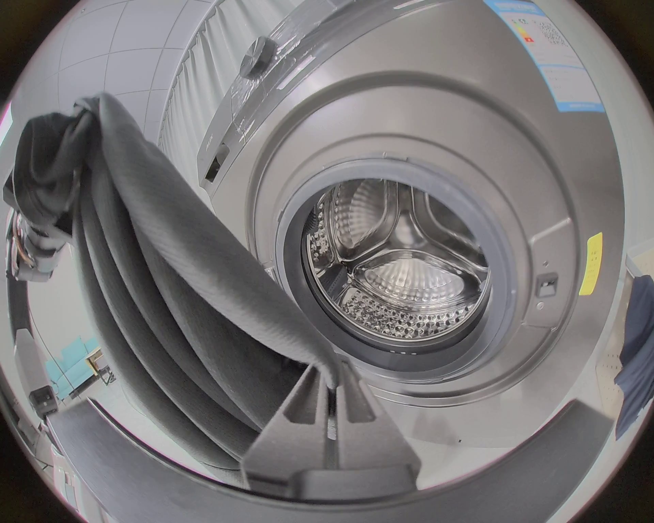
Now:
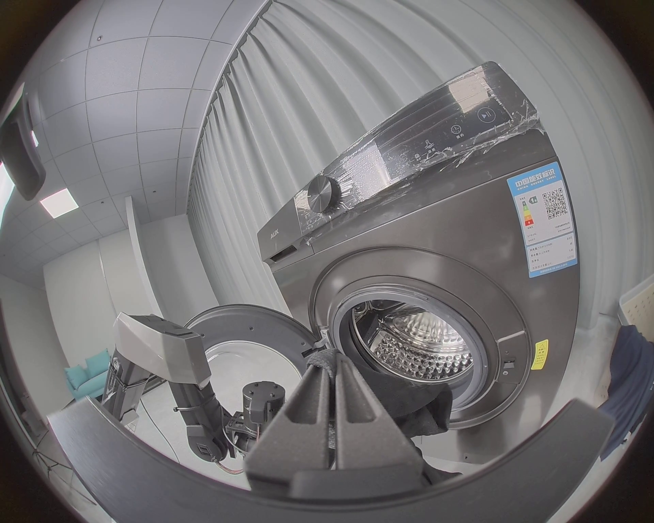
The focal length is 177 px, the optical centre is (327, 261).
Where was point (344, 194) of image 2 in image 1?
[281, 47]
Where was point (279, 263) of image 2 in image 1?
[215, 181]
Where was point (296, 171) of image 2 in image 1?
hidden
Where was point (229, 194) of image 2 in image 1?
[194, 152]
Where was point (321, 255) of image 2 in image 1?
[254, 141]
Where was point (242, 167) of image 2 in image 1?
[207, 121]
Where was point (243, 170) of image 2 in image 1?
[208, 123]
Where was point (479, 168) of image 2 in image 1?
out of view
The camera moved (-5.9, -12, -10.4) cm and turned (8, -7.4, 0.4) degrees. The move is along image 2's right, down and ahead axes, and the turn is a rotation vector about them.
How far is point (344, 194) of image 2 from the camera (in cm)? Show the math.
Same point in image 1: (281, 47)
Lens distortion: too large to triangulate
Estimated depth ≈ 25.2 cm
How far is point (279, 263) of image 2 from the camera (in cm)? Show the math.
Same point in image 1: (215, 181)
Lens distortion: too large to triangulate
Estimated depth ≈ 44.9 cm
